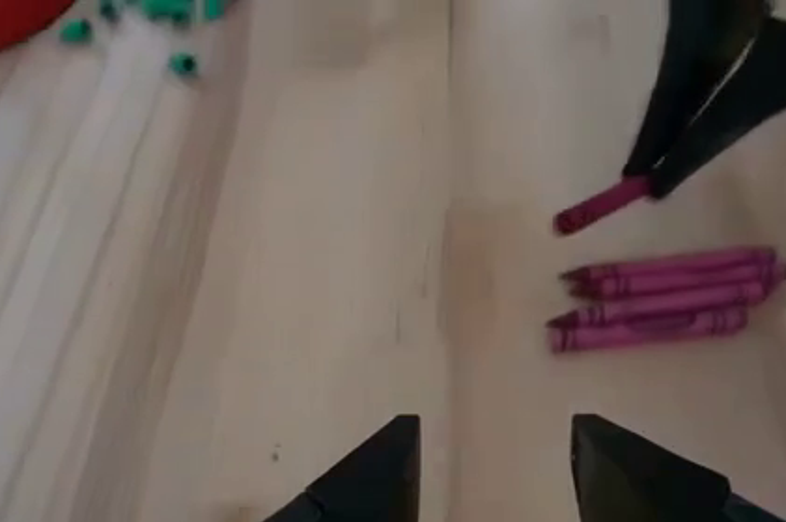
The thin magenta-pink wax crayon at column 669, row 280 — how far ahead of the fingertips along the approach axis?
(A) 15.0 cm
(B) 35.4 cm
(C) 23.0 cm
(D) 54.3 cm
A
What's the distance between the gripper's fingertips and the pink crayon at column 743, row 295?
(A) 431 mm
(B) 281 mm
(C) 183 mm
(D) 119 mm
C
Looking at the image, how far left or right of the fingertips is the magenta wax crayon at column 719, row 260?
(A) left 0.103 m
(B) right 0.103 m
B
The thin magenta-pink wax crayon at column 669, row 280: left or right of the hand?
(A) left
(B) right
B
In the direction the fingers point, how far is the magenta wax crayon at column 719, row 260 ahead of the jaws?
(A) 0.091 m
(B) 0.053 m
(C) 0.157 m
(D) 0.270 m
C
